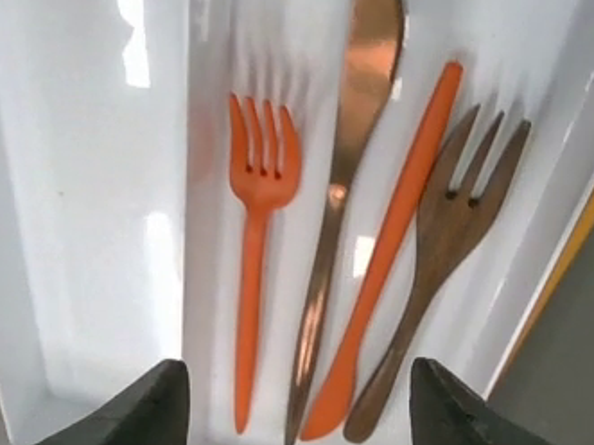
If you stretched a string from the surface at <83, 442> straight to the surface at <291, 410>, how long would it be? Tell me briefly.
That's roughly 20.9 cm.
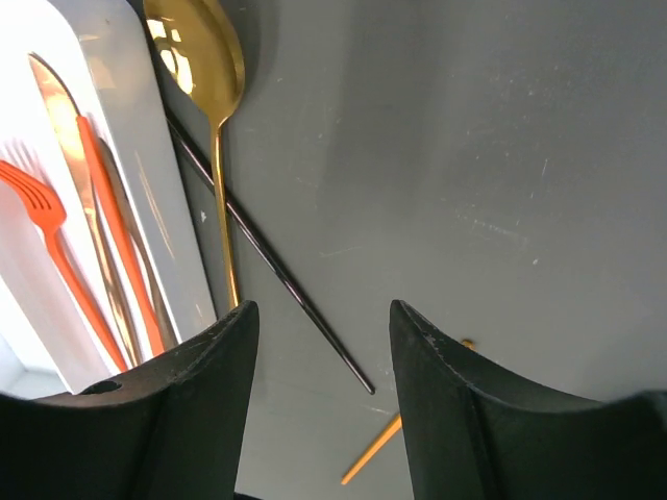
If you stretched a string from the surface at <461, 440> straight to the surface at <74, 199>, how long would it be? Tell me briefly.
That's roughly 23.1 cm.
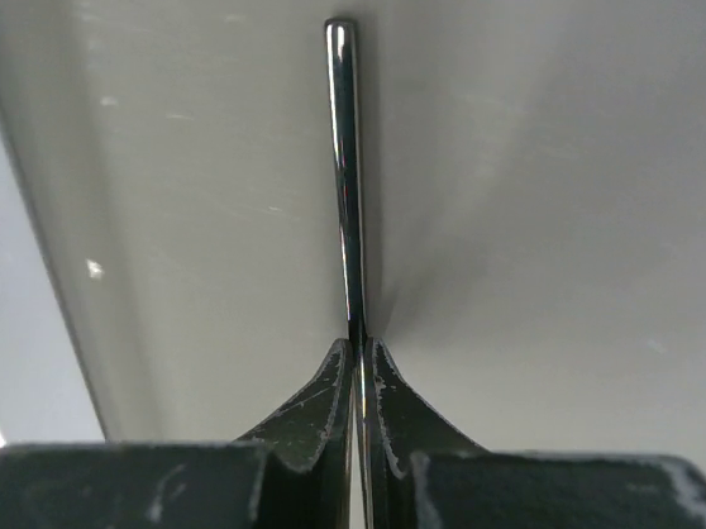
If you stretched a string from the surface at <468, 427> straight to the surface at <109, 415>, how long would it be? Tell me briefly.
That's roughly 13.2 cm.
